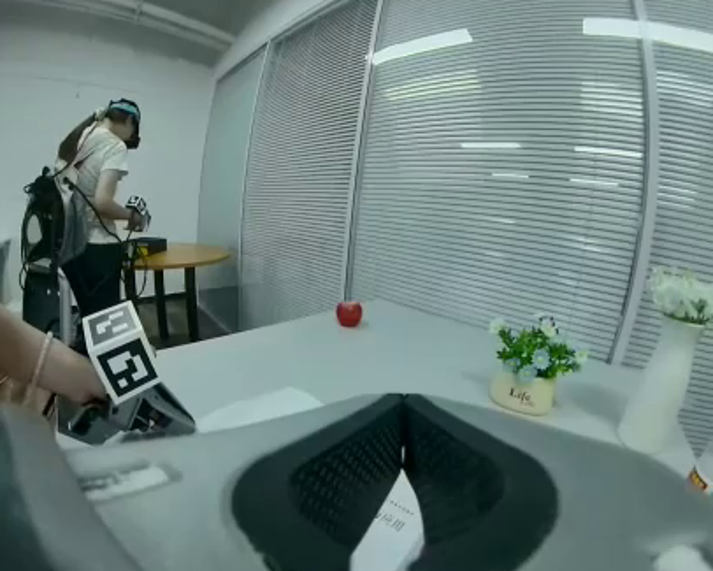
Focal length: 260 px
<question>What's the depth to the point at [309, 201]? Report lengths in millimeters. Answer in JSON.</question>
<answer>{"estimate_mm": 1395}</answer>
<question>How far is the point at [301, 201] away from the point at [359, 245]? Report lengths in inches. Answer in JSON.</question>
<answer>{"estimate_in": 19.2}</answer>
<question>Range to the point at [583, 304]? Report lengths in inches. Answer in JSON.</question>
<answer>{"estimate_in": 25.0}</answer>
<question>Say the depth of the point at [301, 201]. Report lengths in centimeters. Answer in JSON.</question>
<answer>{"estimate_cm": 144.1}</answer>
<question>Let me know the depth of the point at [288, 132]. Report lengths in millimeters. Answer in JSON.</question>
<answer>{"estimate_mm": 1479}</answer>
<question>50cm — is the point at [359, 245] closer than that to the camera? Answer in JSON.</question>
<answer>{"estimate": false}</answer>
